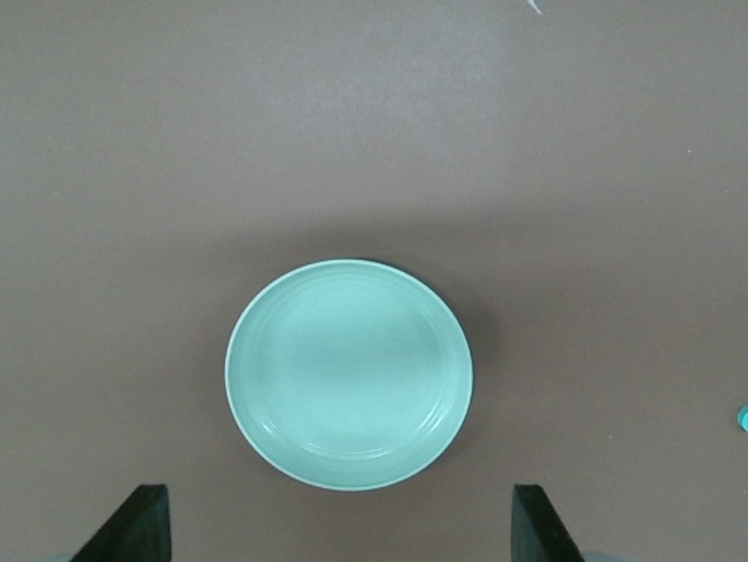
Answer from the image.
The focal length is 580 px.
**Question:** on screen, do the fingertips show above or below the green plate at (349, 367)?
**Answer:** below

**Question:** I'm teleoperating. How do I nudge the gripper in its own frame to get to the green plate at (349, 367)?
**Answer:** left: 1.5 cm; down: 4.0 cm; forward: 31.5 cm

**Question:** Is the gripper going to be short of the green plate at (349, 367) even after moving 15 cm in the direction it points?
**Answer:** yep

